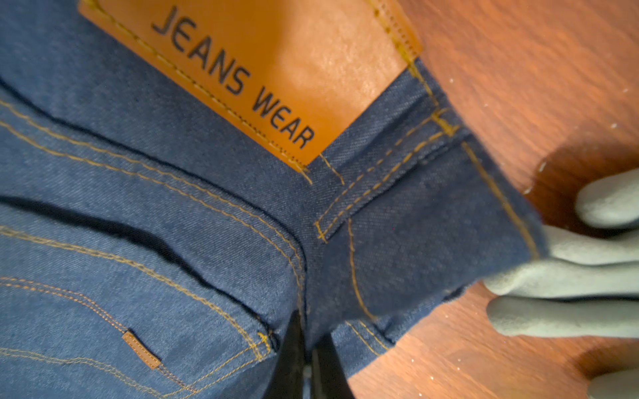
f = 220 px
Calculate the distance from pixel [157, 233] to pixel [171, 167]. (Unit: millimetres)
Around 33 millimetres.
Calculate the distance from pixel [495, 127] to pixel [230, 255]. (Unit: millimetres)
Around 124 millimetres.
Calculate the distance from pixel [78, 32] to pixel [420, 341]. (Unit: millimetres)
Around 194 millimetres.
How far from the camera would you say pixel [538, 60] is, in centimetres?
The depth is 7.6 centimetres.
